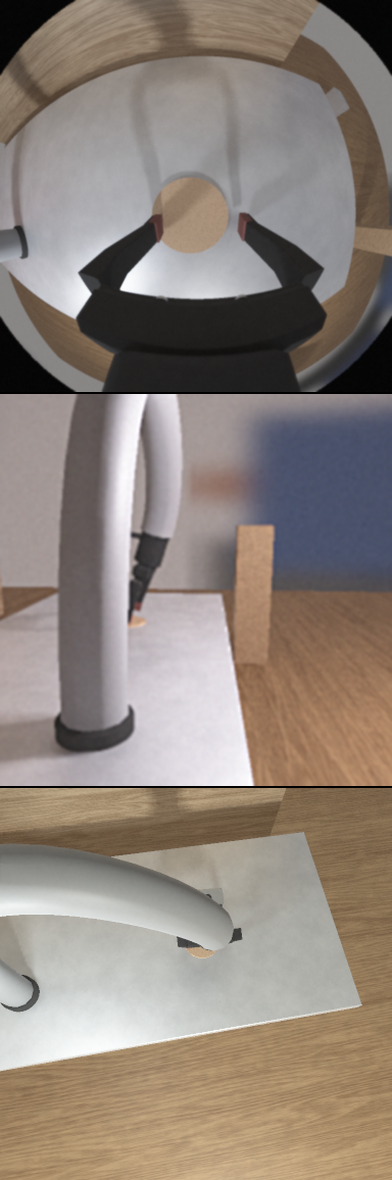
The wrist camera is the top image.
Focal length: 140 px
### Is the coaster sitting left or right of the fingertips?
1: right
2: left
2

